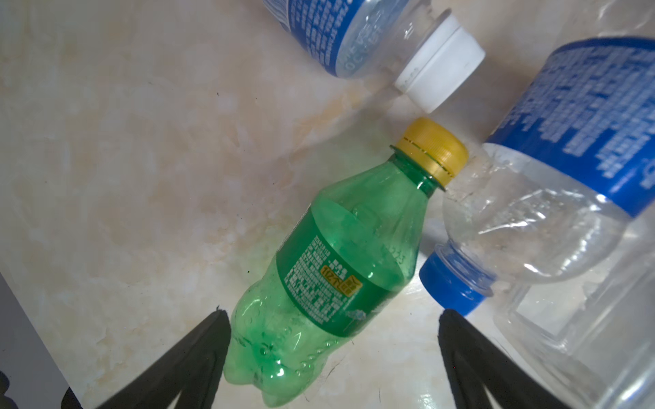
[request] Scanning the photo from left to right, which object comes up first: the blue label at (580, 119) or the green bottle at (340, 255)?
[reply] The green bottle.
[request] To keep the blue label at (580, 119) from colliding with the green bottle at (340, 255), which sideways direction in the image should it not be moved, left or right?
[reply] Left.
